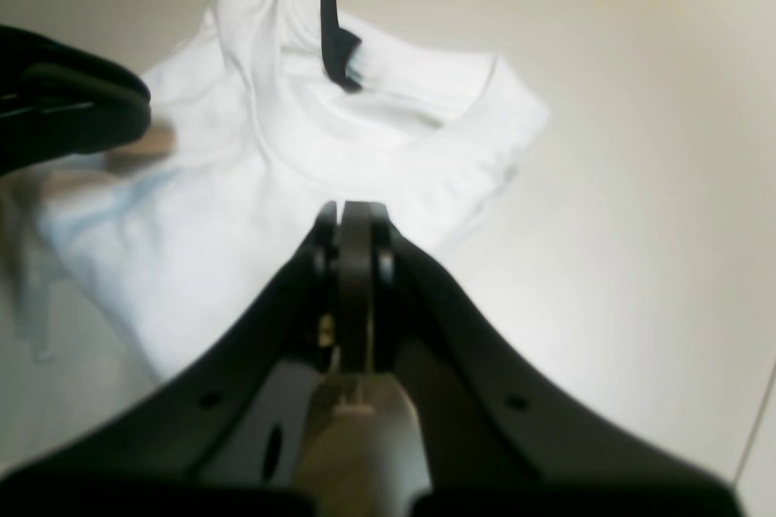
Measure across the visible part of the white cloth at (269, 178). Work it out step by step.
Real span ≈ 22.6 cm
Edge pixels: (111, 318), (418, 48)
Apparent span = sqrt((418 - 111)^2 + (318 - 48)^2) = 409 px
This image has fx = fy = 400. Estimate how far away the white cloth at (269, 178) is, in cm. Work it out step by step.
Depth = focal length * real span / apparent span = 400 * 22.6 / 409 = 22.1 cm
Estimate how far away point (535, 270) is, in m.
0.18
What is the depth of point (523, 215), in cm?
18.9
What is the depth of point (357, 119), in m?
0.22
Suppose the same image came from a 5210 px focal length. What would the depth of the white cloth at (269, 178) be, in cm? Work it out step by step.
Depth = focal length * real span / apparent span = 5210 * 22.6 / 409 = 287.9 cm
